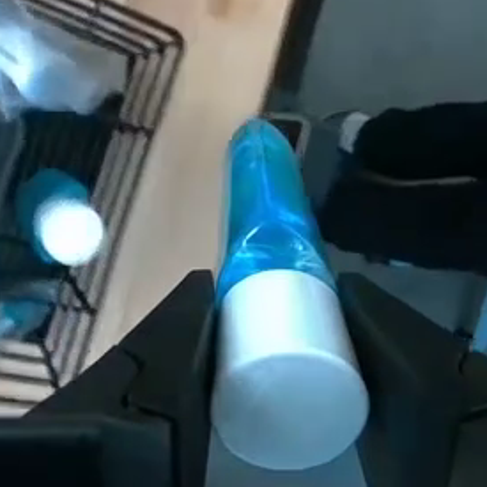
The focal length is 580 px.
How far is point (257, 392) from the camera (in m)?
0.080
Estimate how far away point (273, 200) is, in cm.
11.8
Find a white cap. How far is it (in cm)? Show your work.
Pixel: (69, 224)
Edge pixels: (36, 231), (103, 231)
Span in pixels = 103 − 36 = 67 px
Actual span ≈ 2.4 cm
Distance from the camera = focal length × actual span ÷ span in pixels = 580 × 2.4 ÷ 67 = 20.8 cm
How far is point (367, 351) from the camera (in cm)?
8.4
